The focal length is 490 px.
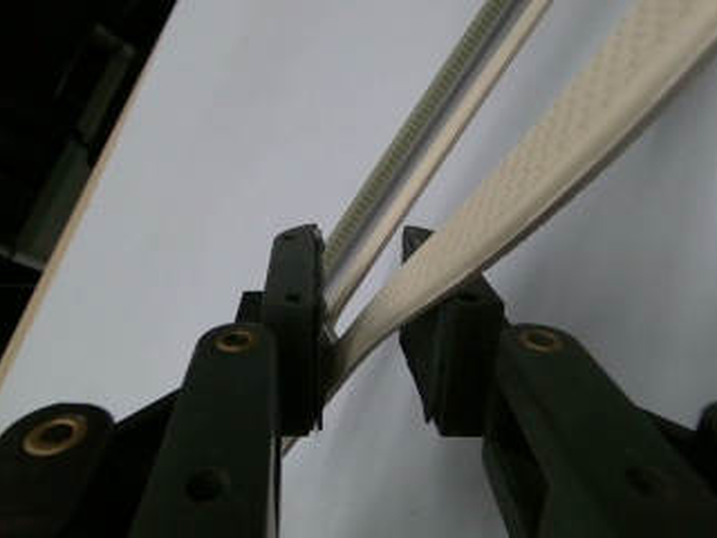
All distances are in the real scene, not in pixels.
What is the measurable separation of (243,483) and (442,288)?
1.63 inches

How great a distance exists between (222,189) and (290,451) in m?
0.144

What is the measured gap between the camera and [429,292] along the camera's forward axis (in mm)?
79

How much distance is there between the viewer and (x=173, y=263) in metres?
0.248

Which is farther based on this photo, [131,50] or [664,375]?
[131,50]

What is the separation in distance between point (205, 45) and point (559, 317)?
32.6 cm

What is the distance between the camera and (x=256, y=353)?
7.2cm

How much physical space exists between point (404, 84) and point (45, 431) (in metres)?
0.173

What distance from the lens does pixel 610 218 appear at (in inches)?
4.87

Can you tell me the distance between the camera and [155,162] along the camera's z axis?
0.317 meters

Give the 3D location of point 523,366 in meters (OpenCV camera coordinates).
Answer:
(0.023, 0.014, 0.070)

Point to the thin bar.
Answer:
(438,135)

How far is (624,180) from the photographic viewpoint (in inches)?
4.95

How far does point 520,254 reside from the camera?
0.440 ft

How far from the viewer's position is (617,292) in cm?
11.6

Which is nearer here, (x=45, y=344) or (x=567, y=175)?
(x=567, y=175)

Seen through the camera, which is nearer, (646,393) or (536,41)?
(646,393)

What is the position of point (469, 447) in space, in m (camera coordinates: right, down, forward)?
(0.027, 0.044, 0.122)
